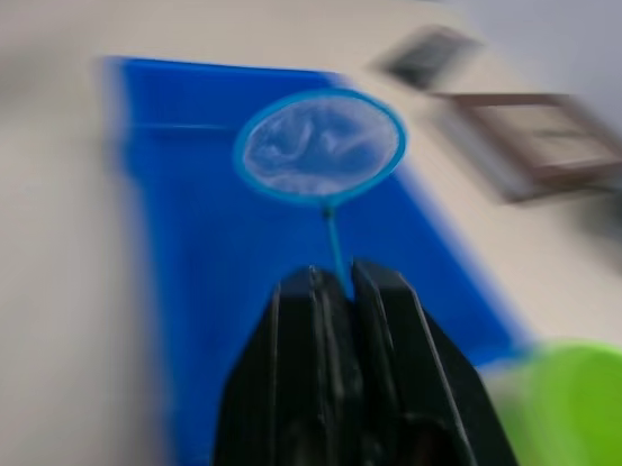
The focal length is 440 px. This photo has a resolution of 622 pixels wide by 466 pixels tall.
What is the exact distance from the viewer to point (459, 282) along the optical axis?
0.28m

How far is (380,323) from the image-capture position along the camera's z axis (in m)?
0.07

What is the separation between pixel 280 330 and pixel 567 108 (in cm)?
70.3

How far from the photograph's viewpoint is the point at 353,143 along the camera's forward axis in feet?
0.61

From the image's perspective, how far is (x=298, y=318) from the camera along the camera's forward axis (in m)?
0.07

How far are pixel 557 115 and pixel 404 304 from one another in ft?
2.13

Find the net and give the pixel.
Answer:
(319, 145)

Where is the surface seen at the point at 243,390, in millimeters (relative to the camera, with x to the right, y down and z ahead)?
(-9, 22, 61)

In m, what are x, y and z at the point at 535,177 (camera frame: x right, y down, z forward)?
(0.241, -0.059, 0.467)

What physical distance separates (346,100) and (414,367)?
6.31 inches

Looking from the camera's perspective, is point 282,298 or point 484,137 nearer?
point 282,298

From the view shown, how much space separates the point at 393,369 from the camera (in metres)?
0.06

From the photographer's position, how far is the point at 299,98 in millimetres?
205

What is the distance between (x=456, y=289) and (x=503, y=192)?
25.5 cm

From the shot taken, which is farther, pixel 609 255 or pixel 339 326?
pixel 609 255

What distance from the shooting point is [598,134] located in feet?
1.94

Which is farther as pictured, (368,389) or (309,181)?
(309,181)

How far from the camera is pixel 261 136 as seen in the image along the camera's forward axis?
19.5 cm
